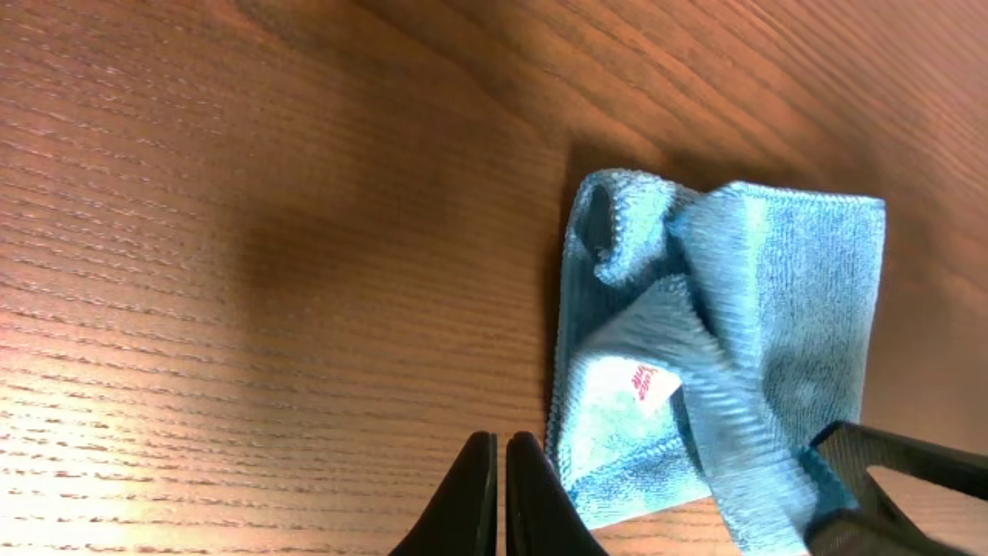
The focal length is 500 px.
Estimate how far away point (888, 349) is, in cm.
28.6
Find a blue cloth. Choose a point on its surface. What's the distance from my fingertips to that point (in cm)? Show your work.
Where the fingertips would meet: pixel (491, 456), depth ≈ 9.5 cm
Blue cloth: pixel (718, 294), depth ≈ 15.1 cm
Forward = object depth − fingertip depth = 15.1 − 9.5 = 5.6 cm
Right of the fingertips ≈ 6.8 cm
Down from the fingertips ≈ -2.9 cm
Distance = √(forward² + right² + down²) = √(5.6² + 6.8² + (-2.9)²) = 9.3 cm
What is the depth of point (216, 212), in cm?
13.0
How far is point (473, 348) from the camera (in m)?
0.17
